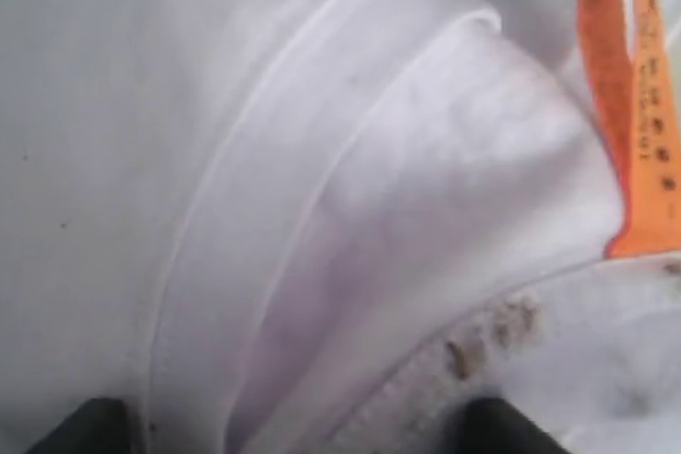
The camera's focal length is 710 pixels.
### If a gradient fades the image to black at its top edge, which of the orange tag at column 628, row 109 or the collar at column 341, row 369 would be dimmed more?
the orange tag

### If this photo were rotated 180 degrees, which side of the orange tag at column 628, row 109 would the collar at column 341, row 369 be on: left or right?
right

### Between the collar at column 341, row 369 and the orange tag at column 628, row 109, which would max() with key set to pixel x return, the orange tag at column 628, row 109 or the collar at column 341, row 369?
the orange tag

### With pixel rows counted downward from the top edge, which has the larger row number, the orange tag at column 628, row 109 or the collar at column 341, row 369?
the collar

